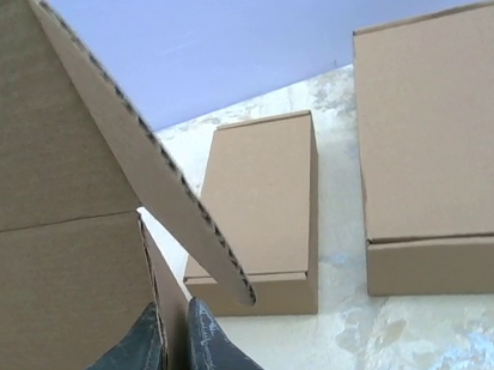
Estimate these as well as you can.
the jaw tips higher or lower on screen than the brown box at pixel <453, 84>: lower
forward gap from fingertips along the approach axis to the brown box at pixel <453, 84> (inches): 9.9
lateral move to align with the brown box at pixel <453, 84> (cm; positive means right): 21.3
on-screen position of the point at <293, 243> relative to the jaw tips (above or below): above
